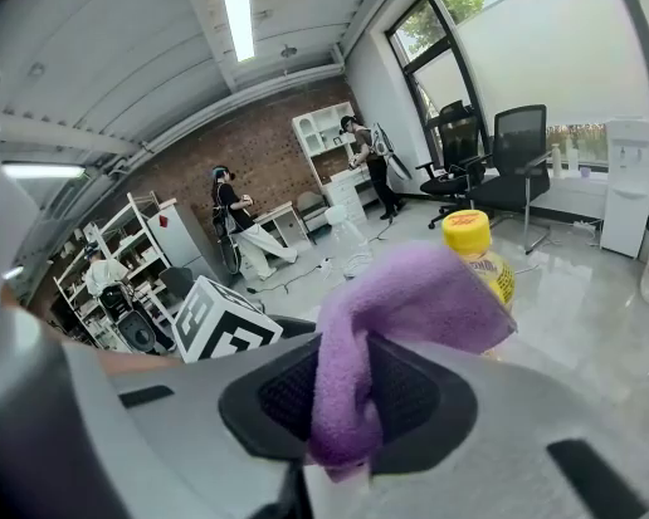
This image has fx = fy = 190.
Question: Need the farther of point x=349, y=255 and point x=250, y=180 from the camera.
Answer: point x=250, y=180

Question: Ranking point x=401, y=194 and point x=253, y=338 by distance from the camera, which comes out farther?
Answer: point x=401, y=194

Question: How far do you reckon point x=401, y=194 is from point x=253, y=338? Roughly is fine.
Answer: ~3.6 meters

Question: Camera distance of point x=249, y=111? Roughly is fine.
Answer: ~2.6 meters

